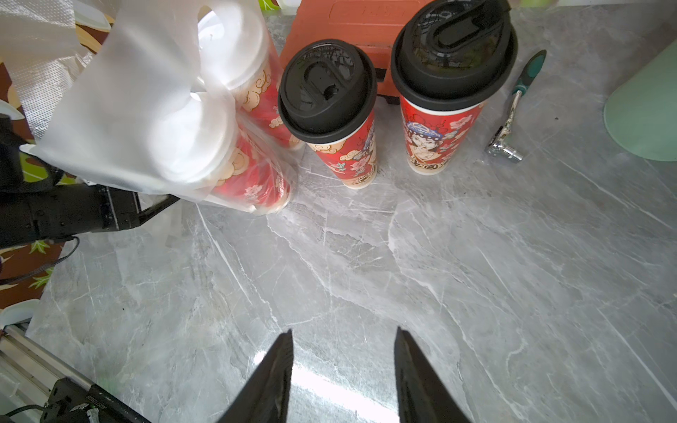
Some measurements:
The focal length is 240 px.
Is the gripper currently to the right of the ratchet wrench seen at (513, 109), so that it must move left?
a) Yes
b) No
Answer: b) No
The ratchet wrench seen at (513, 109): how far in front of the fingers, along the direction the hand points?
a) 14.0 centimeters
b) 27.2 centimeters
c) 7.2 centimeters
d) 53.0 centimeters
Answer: b) 27.2 centimeters
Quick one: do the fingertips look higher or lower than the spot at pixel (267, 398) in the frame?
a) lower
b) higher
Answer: b) higher
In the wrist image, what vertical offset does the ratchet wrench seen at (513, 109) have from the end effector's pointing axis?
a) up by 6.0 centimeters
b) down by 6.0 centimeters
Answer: a) up by 6.0 centimeters
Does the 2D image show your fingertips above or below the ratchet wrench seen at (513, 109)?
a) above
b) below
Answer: b) below
